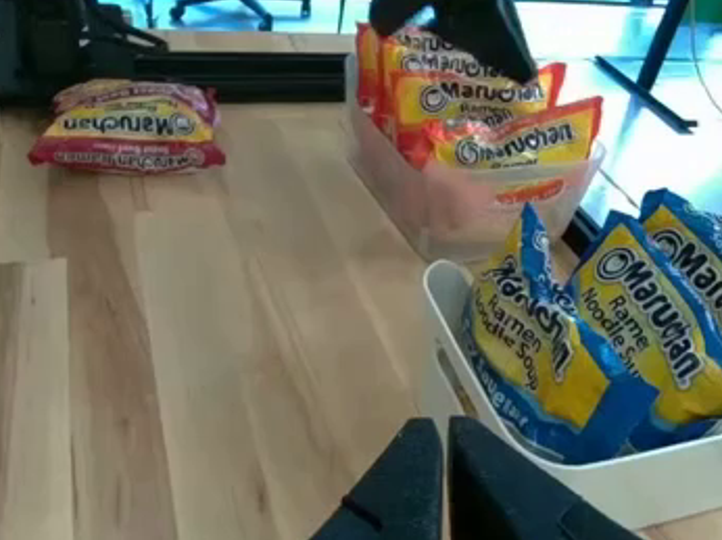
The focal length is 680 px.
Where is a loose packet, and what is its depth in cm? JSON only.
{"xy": [122, 124], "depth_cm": 50.1}
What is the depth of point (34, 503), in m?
0.31
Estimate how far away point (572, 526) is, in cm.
6.9
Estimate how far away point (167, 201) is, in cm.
49.9
